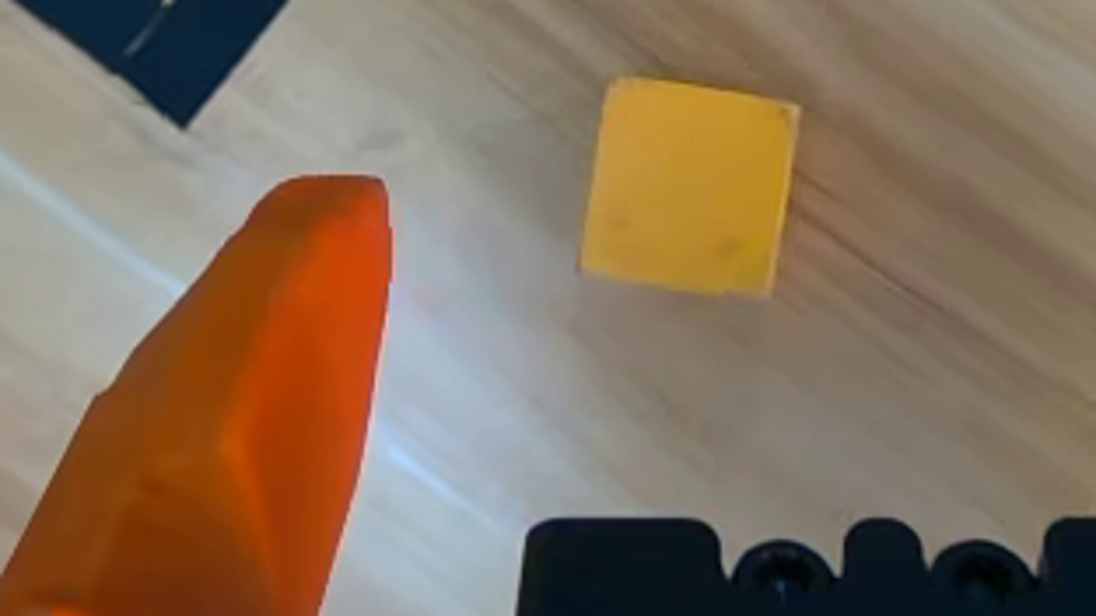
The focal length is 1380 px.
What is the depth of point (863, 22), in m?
0.315
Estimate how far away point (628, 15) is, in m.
0.310
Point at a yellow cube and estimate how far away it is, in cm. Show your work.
Position in the image: (698, 159)
Opposite edges: (673, 288), (706, 88)
Size in pixels = sqrt((706 - 673)^2 + (288 - 88)^2) = 203 px
Physical size: about 4.3 cm
Distance = focal length * physical size / size in pixels = 1380 * 4.3 / 203 = 29.2 cm
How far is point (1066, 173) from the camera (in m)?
0.318
